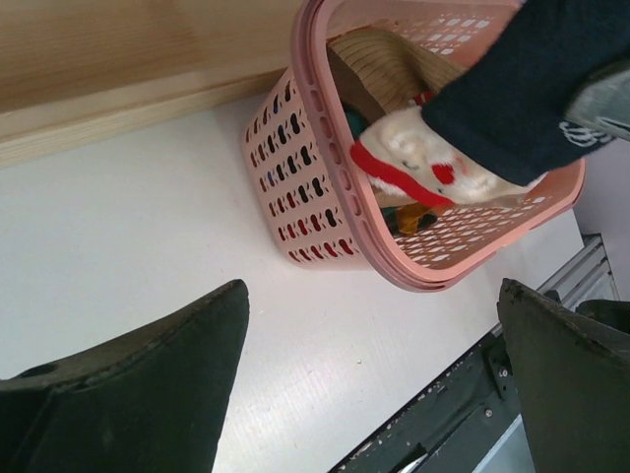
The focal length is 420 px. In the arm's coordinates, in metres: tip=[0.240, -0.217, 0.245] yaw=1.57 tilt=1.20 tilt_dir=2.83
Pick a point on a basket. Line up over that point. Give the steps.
Basket: pixel (330, 234)
Going straight down, the gripper lands at: (188, 311)
Gap right in the picture ≈ 0.061 m
Gap up in the picture ≈ 0.051 m
Picture right, in the arm's axes = (cos(yaw), sin(yaw)) = (cos(1.57), sin(1.57)) = (0.001, 1.000)
Picture up, in the arm's axes = (-sin(yaw), cos(yaw)) = (-1.000, 0.001)
Move = gap right * picture right + gap up * picture up = 0.061 * (0.001, 1.000) + 0.051 * (-1.000, 0.001) = (-0.051, 0.061) m
New position = tip + move = (0.240, -0.217) + (-0.051, 0.061) = (0.189, -0.156) m
Distance to move = sqrt((-0.051)^2 + 0.061^2) = 0.080 m
Lined up already (within 0.02 m)? 0.080 >= 0.02, so no
